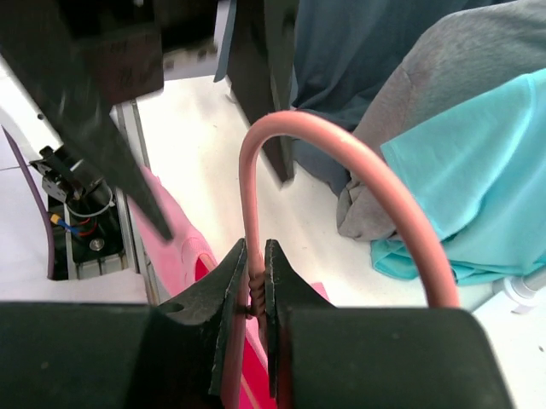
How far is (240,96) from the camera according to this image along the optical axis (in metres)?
0.190

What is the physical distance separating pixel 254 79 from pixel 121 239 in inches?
16.38

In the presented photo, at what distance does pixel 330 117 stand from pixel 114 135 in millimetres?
500

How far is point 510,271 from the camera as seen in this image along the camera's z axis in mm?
497

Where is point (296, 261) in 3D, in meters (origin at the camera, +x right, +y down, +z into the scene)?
(0.036, 0.080, 0.520)

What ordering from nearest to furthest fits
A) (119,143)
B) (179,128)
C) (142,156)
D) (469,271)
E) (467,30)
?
(119,143)
(467,30)
(469,271)
(142,156)
(179,128)

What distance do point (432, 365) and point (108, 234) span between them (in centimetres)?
54.0

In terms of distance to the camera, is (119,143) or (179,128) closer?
(119,143)

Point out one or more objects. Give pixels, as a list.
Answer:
- hanger (341, 158)

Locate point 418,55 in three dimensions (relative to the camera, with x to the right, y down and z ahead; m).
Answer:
(0.133, -0.141, 0.304)

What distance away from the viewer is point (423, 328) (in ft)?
0.105

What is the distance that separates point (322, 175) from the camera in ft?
1.933

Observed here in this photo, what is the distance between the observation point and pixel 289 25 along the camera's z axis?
0.484 feet

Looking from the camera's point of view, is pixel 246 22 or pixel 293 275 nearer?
pixel 293 275

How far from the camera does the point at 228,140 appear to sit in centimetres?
64.2

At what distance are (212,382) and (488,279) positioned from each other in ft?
1.889

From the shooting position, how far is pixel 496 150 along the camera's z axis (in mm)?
281

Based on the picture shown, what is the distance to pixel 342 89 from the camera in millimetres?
579
